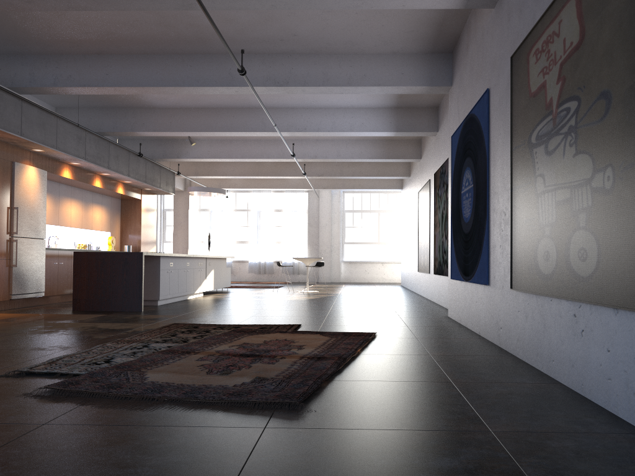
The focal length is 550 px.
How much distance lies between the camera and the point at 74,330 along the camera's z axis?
21.1ft

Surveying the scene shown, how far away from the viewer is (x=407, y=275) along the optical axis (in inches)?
697

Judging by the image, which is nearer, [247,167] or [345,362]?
[345,362]

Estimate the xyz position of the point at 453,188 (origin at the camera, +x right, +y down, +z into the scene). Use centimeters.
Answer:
(163, -90, 796)

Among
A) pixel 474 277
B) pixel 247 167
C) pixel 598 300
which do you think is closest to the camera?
pixel 598 300

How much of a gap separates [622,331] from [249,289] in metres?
14.2

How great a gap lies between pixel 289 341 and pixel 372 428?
280 cm

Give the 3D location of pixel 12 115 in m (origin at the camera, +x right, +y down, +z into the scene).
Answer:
(-4.94, -2.02, 8.26)

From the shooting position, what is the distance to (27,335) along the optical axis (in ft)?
19.5

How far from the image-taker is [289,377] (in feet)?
12.3

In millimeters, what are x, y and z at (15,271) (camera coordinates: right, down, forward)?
(-5381, 360, 9073)

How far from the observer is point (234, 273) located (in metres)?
22.6

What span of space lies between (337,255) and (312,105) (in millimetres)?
11935

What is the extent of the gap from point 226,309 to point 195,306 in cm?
91

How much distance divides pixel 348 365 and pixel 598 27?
9.44 ft

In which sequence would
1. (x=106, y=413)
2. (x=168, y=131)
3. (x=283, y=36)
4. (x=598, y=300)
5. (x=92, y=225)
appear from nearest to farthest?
1. (x=106, y=413)
2. (x=598, y=300)
3. (x=283, y=36)
4. (x=168, y=131)
5. (x=92, y=225)

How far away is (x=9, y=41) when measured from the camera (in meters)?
7.91

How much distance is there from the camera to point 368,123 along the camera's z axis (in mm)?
11153

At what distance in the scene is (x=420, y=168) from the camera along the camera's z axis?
14.3m

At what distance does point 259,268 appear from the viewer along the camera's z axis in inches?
884

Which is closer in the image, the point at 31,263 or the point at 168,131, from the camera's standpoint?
the point at 31,263

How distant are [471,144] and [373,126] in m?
4.68

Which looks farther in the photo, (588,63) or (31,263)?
(31,263)
